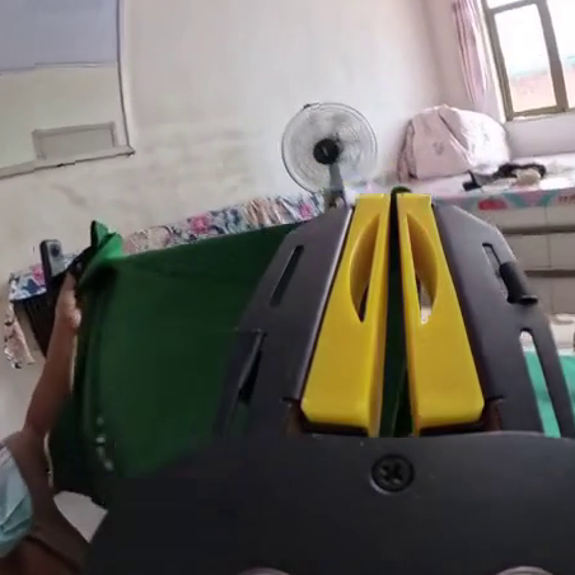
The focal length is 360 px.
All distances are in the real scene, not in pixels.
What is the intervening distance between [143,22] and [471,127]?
280.0 cm

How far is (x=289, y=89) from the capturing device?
2.287m

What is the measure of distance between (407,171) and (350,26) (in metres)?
1.431

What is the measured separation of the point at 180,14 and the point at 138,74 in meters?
0.481

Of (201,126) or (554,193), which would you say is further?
(201,126)

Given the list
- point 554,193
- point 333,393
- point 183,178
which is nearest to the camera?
point 333,393

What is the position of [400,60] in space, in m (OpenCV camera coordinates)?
(1.024, -2.250, 2.962)

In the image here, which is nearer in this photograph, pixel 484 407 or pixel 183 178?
pixel 484 407

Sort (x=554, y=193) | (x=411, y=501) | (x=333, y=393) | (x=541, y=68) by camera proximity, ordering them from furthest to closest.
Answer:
1. (x=541, y=68)
2. (x=554, y=193)
3. (x=333, y=393)
4. (x=411, y=501)

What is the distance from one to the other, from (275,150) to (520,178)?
1577 millimetres

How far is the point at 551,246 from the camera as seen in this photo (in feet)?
4.980

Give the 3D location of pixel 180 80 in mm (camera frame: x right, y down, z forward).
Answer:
(-691, -1123, 1857)

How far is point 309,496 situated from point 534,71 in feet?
14.455

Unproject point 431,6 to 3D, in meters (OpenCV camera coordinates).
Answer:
(1.506, -3.251, 3.073)

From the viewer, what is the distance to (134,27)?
5.339 ft

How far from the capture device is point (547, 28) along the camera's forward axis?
7.919ft

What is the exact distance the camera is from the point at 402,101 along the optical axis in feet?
9.966

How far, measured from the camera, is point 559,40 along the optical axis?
2.387 meters

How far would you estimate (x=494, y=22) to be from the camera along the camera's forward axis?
9.205 ft

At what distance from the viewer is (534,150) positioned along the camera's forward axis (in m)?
3.017

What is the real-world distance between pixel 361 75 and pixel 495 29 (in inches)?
78.18

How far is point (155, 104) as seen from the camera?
180.6 cm

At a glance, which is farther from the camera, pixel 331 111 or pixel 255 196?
pixel 255 196
